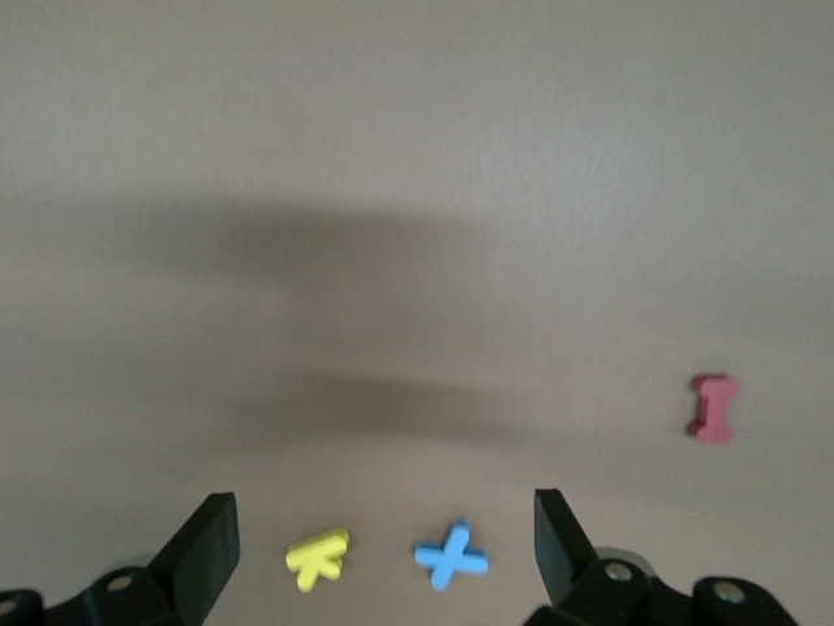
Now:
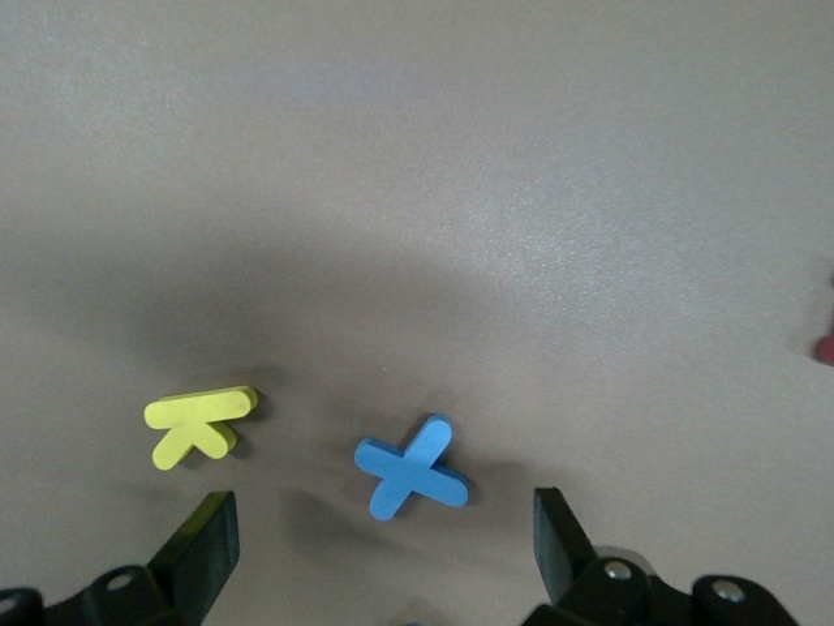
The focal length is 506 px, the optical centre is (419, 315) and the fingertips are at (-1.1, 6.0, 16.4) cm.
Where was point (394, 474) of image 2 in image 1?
[441, 563]
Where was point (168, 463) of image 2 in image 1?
[308, 587]
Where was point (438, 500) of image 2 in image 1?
[471, 571]
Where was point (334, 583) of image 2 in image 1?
out of view
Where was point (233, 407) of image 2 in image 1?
[336, 547]
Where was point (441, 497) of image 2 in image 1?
[472, 569]
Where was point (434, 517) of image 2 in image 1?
[471, 581]
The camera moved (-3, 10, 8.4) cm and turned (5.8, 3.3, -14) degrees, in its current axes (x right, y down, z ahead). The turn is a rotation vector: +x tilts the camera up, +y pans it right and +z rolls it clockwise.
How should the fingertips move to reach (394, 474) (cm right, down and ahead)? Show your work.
Match in image 1: (441, 563)
Lens distortion: small
With the camera's turn undone = (441, 563) rotated by (-5.8, -3.3, 14) degrees = (342, 625)
Disparity in y = 625 − 474 = 151 px
Pixels from centre = 625 − 315 = 310 px
Depth = (focal length × move down − pixels from centre × move ahead) ÷ disparity = (506 × 10 − 310 × 8.4) ÷ 151 = (5060 − 2604) ÷ 151 = 2456 ÷ 151 = 16.3 cm
Right of the camera = (x − centre x) × depth ÷ focal length = (394 − 419) × 16.3 ÷ 506 = -0.8 cm
Down from the camera = (y − centre y) × depth ÷ focal length = (474 − 315) × 16.3 ÷ 506 = 5.1 cm
Offset = (right, down, depth) − fingertips = (-0.8, 5.1, 16.3) − (-1.1, 6.0, 16.4) = (0.3, -0.9, -0.1) cm
Would closing now pinch that exact spot? yes
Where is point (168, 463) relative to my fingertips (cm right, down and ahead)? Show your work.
Match in image 1: (308, 587)
Lens distortion: small
With the camera's turn undone = (308, 587) rotated by (-5.8, -3.3, 14) degrees = (195, 620)
Disparity in y = 620 − 463 = 157 px
Pixels from centre = 620 − 315 = 305 px
Depth = (focal length × move down − pixels from centre × move ahead) ÷ disparity = (506 × 10 − 305 × 8.4) ÷ 157 = (5060 − 2562) ÷ 157 = 2498 ÷ 157 = 15.9 cm
Right of the camera = (x − centre x) × depth ÷ focal length = (168 − 419) × 15.9 ÷ 506 = -7.9 cm
Down from the camera = (y − centre y) × depth ÷ focal length = (463 − 315) × 15.9 ÷ 506 = 4.7 cm
Offset = (right, down, depth) − fingertips = (-7.9, 4.7, 15.9) − (-1.1, 6.0, 16.4) = (-6.8, -1.3, -0.5) cm
Would closing now pinch that exact spot? no
